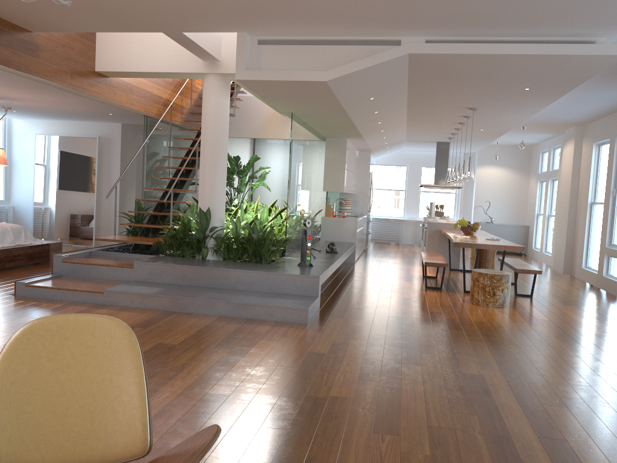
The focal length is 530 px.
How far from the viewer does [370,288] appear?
7185mm

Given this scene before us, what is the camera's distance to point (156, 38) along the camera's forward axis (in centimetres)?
638

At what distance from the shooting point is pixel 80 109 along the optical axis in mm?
8382

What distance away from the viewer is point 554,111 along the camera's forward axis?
835 centimetres

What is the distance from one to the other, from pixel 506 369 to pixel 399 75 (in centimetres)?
312

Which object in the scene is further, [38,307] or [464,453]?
[38,307]

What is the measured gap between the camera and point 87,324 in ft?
6.34

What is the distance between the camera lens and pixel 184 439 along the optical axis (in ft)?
8.52

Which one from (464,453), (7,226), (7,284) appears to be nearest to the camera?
(464,453)

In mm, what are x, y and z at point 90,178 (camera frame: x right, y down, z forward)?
(-4106, -1002, 10045)

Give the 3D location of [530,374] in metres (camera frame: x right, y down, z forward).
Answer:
(1.61, 1.04, 3.88)

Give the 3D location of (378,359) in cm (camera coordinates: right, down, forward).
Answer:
(53, 97, 404)

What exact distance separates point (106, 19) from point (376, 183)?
10694 mm

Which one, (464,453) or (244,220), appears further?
(244,220)

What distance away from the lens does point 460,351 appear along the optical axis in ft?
14.4

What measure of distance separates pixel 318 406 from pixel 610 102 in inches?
260

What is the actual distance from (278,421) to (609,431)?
1830 mm

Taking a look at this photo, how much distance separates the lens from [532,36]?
15.4 feet

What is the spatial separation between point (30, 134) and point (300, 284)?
24.6 feet

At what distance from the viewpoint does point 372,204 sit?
558 inches

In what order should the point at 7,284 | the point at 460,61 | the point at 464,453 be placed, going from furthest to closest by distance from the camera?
the point at 7,284, the point at 460,61, the point at 464,453

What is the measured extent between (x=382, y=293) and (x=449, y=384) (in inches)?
130

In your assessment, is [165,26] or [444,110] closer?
[165,26]
